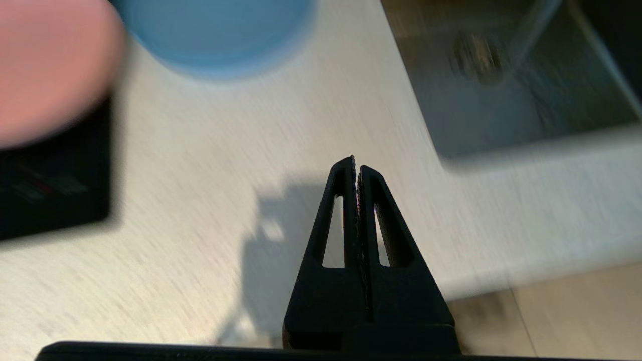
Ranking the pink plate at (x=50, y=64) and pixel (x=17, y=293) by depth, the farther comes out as the pink plate at (x=50, y=64).
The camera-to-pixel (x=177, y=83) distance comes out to 12 inches.
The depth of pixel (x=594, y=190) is 11 inches.
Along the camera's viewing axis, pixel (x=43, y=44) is 12 inches out.
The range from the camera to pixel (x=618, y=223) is 11 inches.
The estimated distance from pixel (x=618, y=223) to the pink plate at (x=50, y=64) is 21 inches.
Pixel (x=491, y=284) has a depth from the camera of 10 inches.
